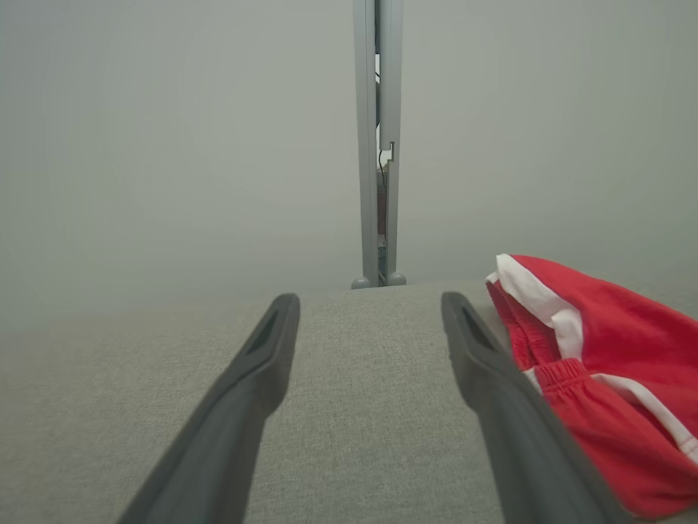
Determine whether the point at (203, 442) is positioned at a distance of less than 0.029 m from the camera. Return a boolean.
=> false
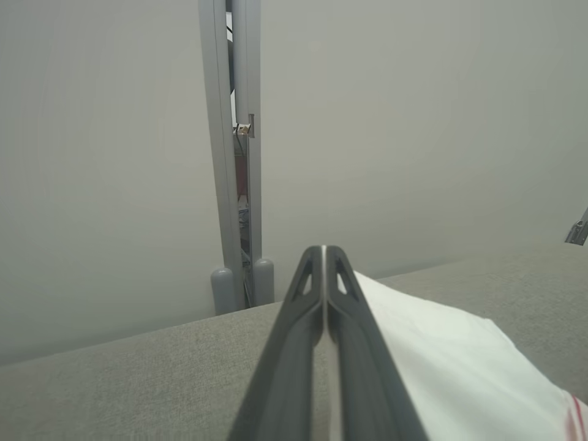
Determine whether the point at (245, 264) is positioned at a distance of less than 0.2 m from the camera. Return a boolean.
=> false
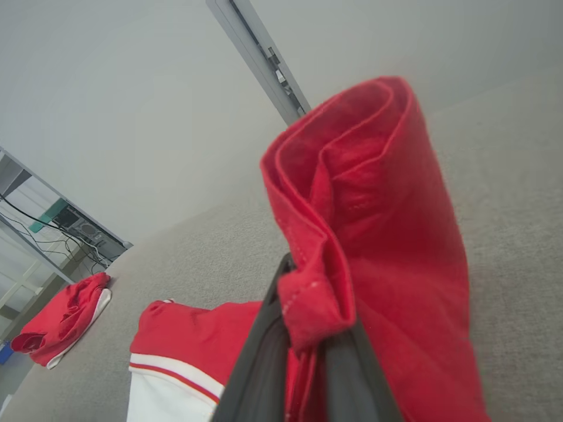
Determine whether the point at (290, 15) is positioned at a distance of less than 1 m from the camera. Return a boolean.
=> true
